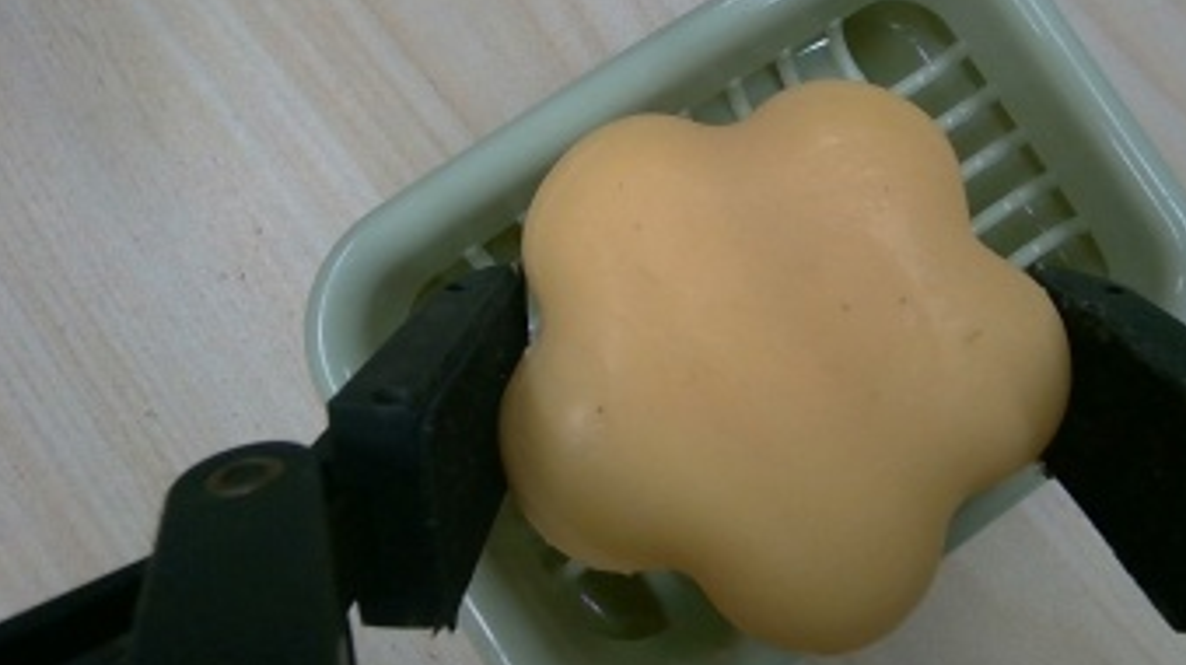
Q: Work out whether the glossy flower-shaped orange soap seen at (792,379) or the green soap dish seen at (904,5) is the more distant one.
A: It's the green soap dish.
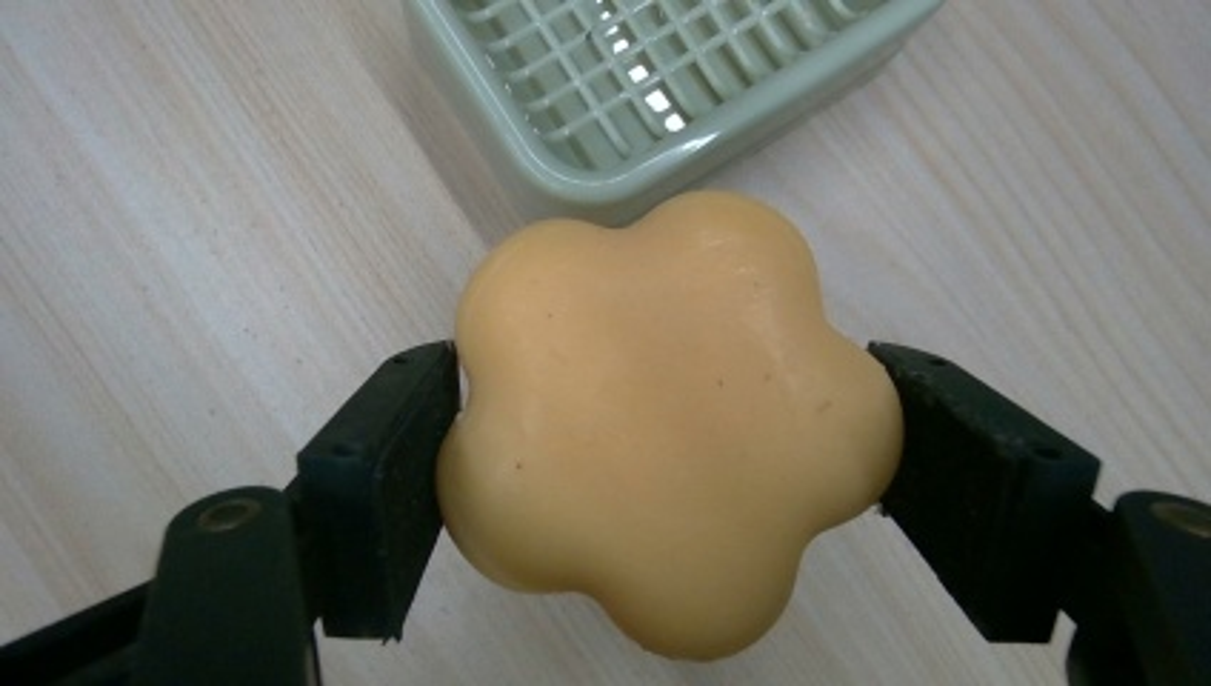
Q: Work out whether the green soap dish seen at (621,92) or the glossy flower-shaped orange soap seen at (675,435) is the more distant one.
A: It's the green soap dish.
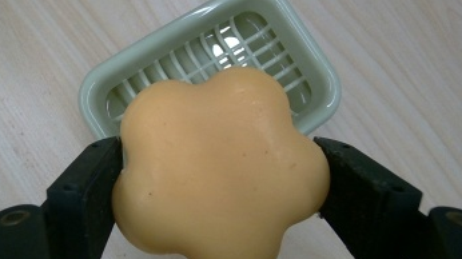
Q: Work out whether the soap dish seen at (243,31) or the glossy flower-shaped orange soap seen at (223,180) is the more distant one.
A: It's the soap dish.
